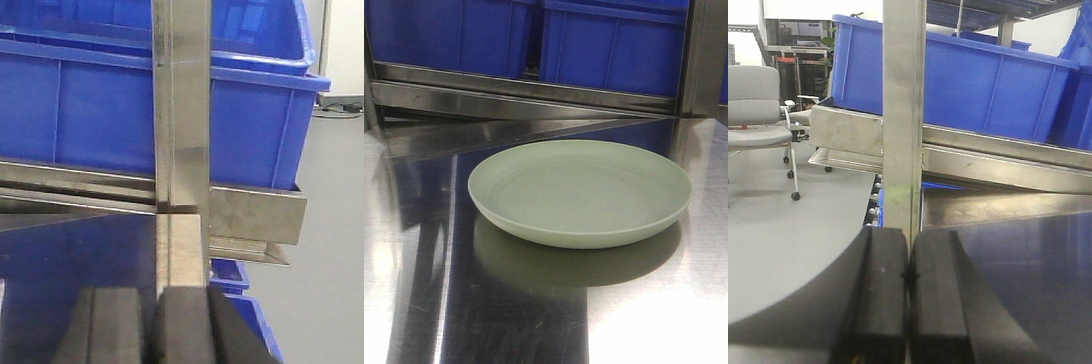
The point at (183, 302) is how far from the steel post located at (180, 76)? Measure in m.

I'd say 0.516 meters.

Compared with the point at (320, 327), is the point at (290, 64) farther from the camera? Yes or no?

No.

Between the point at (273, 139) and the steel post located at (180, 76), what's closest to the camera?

Closer: the steel post located at (180, 76)

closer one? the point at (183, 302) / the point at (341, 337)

The point at (183, 302), I think.

